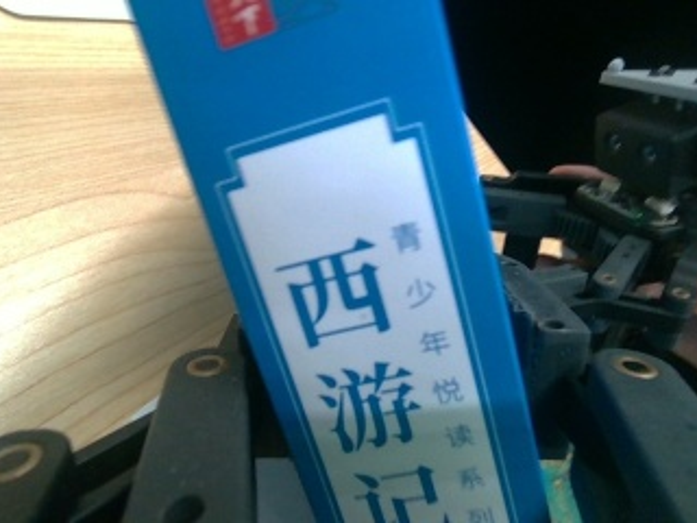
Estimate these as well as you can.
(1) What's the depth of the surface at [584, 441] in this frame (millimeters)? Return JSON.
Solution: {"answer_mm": 73}
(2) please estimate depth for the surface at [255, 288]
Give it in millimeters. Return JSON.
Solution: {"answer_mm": 64}
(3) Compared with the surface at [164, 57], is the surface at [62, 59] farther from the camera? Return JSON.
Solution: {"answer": true}
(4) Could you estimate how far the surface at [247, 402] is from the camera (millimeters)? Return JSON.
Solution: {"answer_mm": 66}
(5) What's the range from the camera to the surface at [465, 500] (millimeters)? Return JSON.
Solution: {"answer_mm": 72}
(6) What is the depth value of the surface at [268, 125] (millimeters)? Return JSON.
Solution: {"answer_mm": 57}
